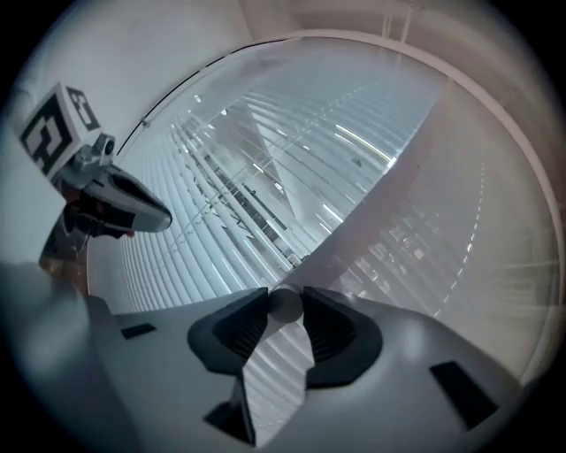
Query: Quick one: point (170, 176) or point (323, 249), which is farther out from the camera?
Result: Point (170, 176)
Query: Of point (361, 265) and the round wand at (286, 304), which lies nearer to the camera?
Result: The round wand at (286, 304)
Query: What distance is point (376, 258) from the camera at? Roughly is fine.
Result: 13 centimetres
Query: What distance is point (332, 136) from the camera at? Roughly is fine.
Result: 18 centimetres
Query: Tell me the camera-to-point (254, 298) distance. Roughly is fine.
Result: 9 centimetres
